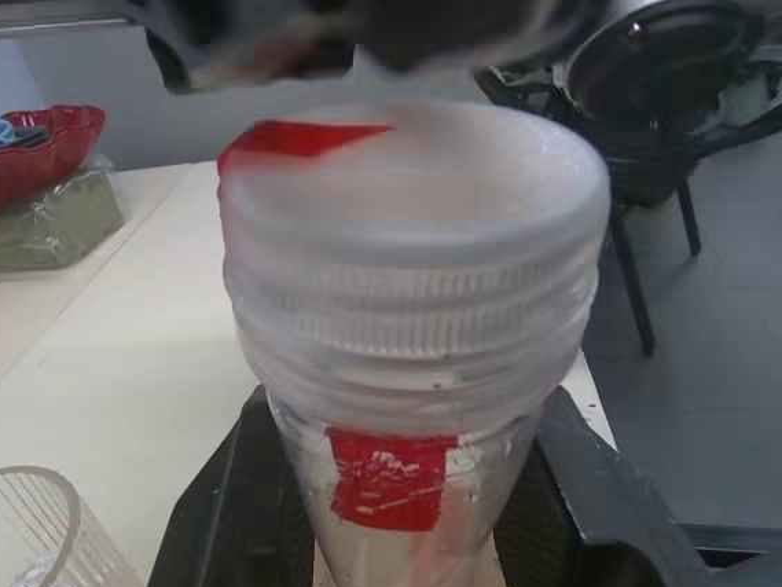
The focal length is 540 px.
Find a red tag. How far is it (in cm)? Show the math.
Location: (392, 474)
Edges: (339, 478), (442, 484)
Apparent size = √((442 − 339)² + (484 − 478)²) = 103 px
Physical size ≈ 1.1 cm
Depth = focal length × physical size / apparent size = 540 × 1.1 / 103 = 5.8 cm
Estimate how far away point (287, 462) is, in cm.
6.2
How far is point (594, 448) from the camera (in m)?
0.061
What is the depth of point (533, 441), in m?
0.062
